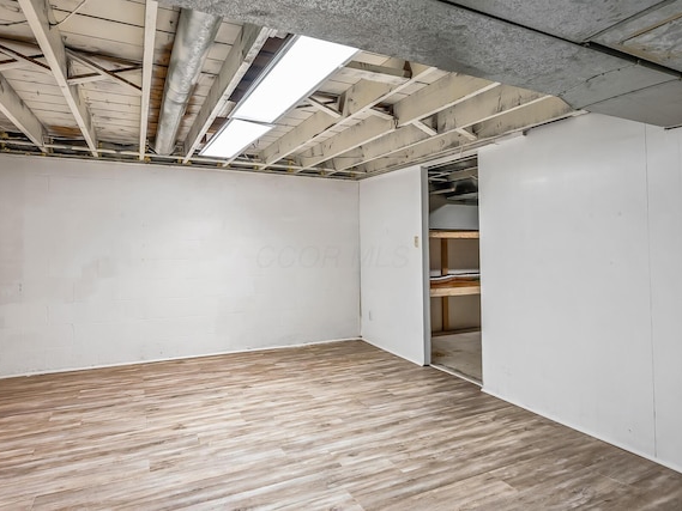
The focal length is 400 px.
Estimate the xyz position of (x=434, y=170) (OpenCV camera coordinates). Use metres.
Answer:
(1.14, -1.04, 4.91)

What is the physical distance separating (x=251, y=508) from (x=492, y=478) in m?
1.37

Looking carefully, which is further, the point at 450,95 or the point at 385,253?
the point at 385,253

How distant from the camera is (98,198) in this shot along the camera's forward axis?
4447 mm

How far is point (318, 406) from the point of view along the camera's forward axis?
11.2 feet

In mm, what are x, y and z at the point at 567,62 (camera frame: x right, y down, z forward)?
(847, -723, 1523)

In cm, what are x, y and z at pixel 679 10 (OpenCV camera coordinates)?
(100, -73, 121)

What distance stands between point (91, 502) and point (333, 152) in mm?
3443

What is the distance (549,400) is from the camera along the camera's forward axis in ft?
10.5

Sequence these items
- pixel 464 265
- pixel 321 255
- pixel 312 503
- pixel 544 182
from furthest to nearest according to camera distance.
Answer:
1. pixel 464 265
2. pixel 321 255
3. pixel 544 182
4. pixel 312 503

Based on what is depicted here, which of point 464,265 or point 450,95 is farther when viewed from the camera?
point 464,265

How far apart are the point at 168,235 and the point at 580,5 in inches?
179

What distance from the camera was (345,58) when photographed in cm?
194

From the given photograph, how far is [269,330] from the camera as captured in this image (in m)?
5.30

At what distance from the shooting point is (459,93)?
261cm

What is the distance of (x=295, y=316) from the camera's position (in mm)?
5452

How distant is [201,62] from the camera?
1.98m

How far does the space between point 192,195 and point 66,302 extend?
180 centimetres

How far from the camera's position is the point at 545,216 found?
10.6ft

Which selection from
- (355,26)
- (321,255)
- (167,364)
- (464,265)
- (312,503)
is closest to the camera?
(355,26)

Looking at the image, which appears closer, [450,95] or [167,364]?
[450,95]

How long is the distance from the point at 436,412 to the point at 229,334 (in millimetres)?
2851

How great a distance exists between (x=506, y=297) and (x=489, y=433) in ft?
3.97
